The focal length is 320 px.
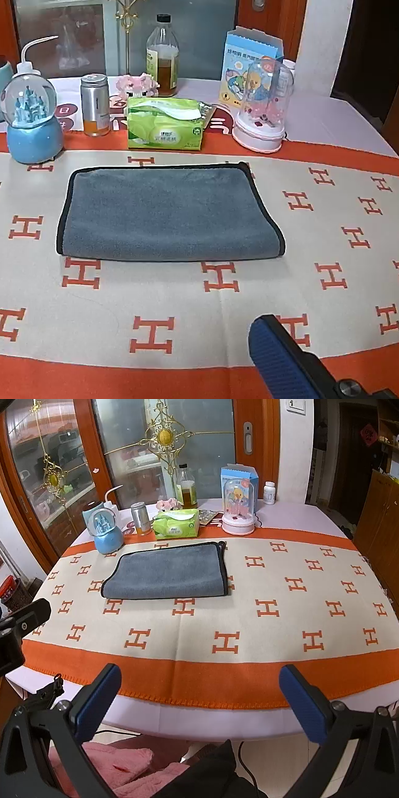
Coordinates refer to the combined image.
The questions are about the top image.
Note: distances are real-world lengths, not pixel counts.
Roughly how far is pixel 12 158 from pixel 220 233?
0.39 m

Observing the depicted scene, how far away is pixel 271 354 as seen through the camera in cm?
10.3

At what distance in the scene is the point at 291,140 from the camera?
2.281ft

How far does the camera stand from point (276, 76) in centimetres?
55.0

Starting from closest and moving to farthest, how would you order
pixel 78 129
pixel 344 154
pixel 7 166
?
pixel 7 166
pixel 78 129
pixel 344 154

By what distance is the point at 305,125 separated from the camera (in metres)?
0.77

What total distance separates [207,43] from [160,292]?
0.74 meters

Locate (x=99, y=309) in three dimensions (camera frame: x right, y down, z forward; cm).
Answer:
(-11.1, 12.7, 34.3)

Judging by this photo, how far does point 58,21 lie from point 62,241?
68.4cm

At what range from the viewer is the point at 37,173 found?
0.49 metres

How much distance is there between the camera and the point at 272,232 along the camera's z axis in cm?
43.7

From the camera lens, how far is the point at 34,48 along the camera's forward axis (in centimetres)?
75.7

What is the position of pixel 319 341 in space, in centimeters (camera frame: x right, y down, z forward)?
(16.2, 17.0, 36.1)

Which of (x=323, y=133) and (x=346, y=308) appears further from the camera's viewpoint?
(x=323, y=133)

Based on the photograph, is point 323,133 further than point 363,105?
No

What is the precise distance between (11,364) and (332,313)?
0.40 metres

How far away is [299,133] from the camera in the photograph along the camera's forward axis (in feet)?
2.38
